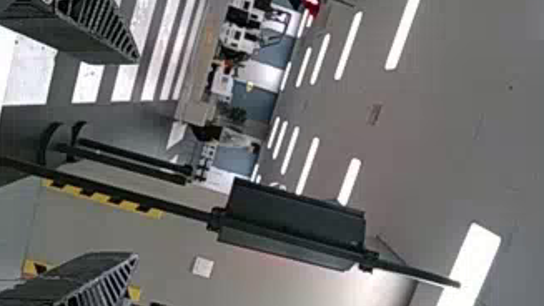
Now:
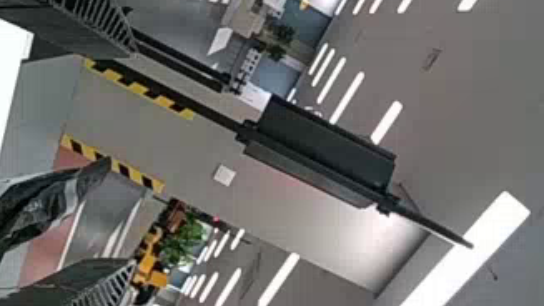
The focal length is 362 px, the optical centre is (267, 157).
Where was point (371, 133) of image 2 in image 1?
[337, 195]
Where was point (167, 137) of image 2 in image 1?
[137, 240]
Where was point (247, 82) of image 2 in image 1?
[209, 167]
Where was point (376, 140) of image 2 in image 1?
[343, 201]
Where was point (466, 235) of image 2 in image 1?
[451, 275]
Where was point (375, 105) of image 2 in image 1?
[336, 166]
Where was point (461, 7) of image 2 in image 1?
[388, 66]
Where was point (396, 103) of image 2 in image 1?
[355, 160]
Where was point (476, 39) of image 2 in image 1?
[408, 91]
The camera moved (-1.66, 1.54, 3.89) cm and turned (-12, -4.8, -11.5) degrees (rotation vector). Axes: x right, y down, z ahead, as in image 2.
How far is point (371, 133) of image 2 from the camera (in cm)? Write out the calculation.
In image 1: (337, 195)
Lens distortion: small
Without the rotation = (337, 195) rotated by (12, 4.8, 11.5) degrees = (367, 136)
Parallax in x = 367 − 371 = -4 px, too small to triangulate
Depth by eye ≈ 458.6 cm
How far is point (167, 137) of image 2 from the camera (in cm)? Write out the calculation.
In image 1: (137, 240)
Lens distortion: small
Without the rotation = (137, 240) rotated by (12, 4.8, 11.5) degrees = (166, 139)
Parallax in y = 139 − 137 = 2 px, too small to triangulate
Depth by eye ≈ 240.1 cm
